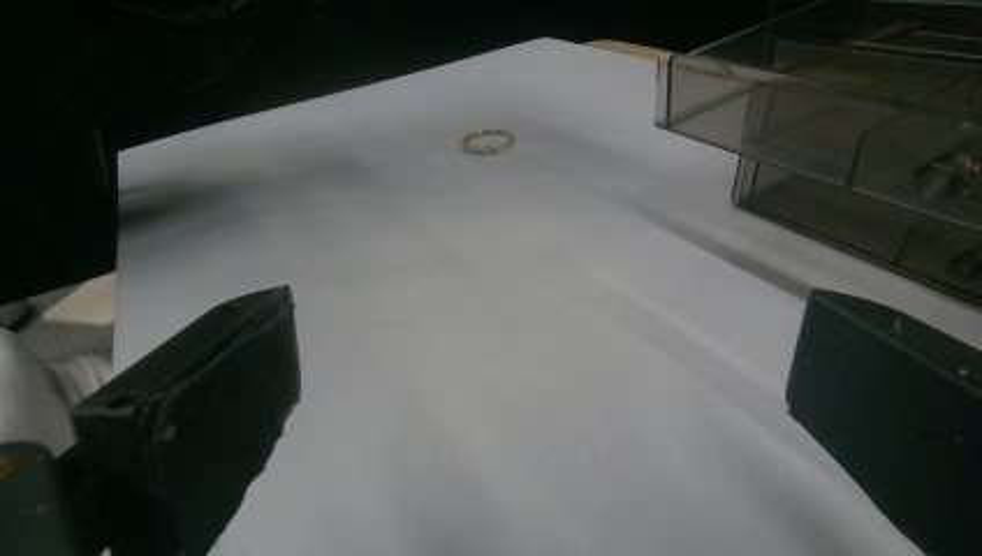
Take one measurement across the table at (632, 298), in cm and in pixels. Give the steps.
Physical size ~ 39.5 cm
Opposite edges: (119, 298), (943, 298)
Size in the image = 943 - 119 = 824 px
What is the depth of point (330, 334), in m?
0.232
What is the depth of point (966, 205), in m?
0.130
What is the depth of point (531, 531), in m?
0.151
